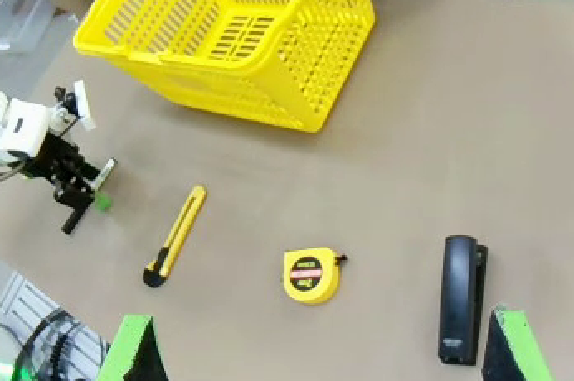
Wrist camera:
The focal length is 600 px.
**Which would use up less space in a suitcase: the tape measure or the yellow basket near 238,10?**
the tape measure

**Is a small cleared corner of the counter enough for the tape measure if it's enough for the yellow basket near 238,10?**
yes

